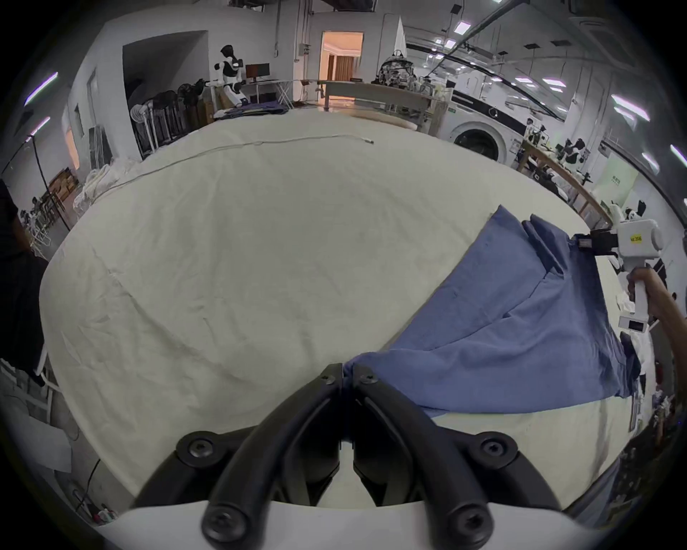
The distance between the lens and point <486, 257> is 23.3 cm.
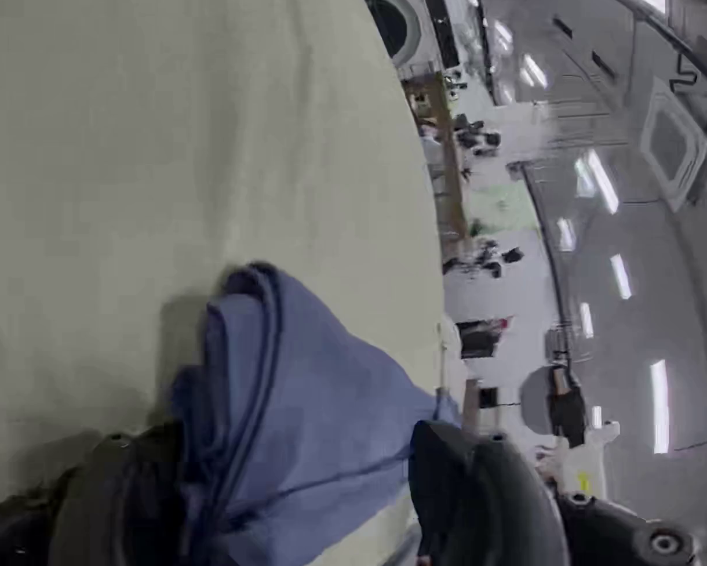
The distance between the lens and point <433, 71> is 134.2 cm.
